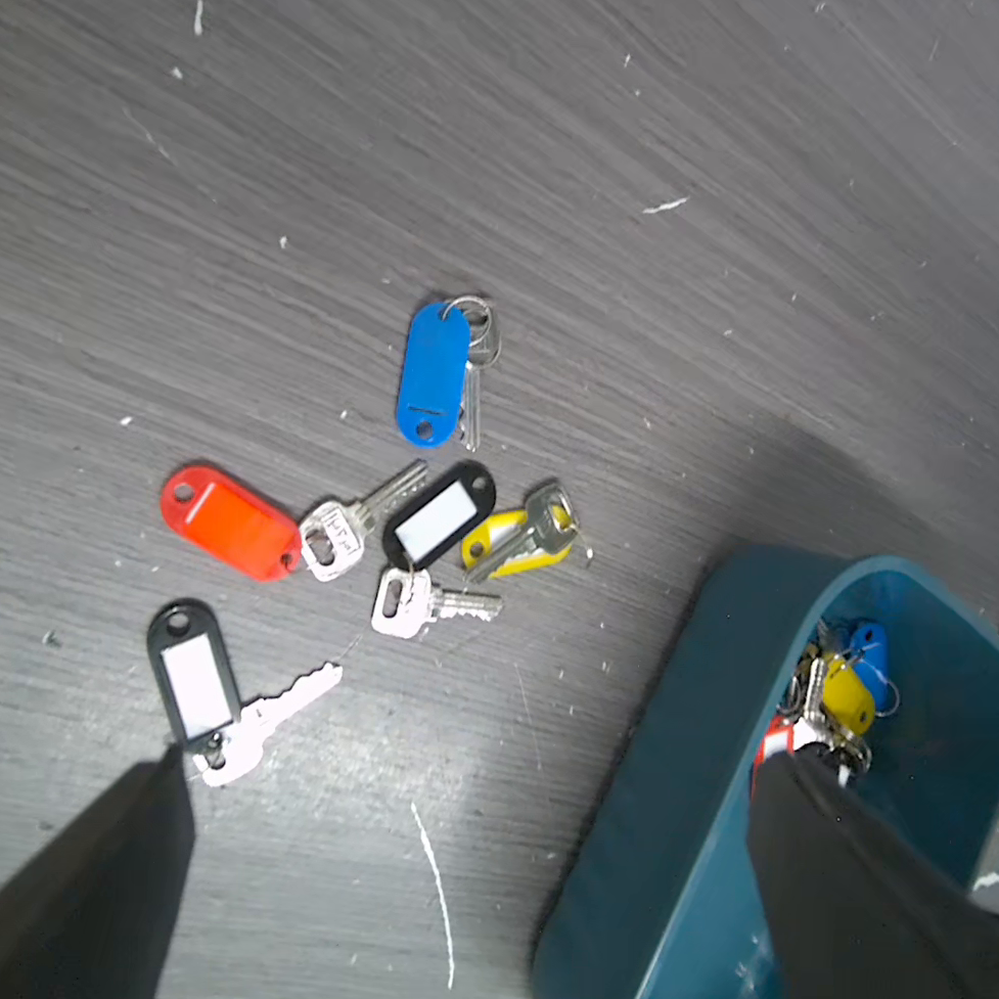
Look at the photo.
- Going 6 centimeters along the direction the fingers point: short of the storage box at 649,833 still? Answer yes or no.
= Yes
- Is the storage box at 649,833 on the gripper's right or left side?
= right
